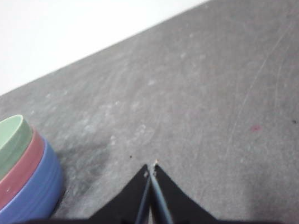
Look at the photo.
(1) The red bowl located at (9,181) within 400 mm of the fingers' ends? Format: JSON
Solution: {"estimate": true}
